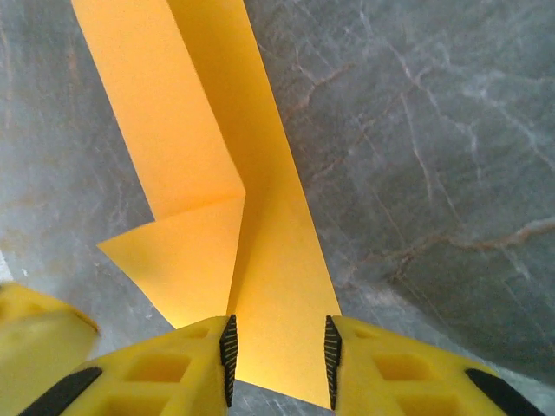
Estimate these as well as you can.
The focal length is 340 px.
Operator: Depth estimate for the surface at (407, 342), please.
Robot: roughly 7.4 centimetres
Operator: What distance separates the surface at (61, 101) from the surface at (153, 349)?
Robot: roughly 20.6 centimetres
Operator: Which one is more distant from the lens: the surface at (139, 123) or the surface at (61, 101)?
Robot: the surface at (61, 101)
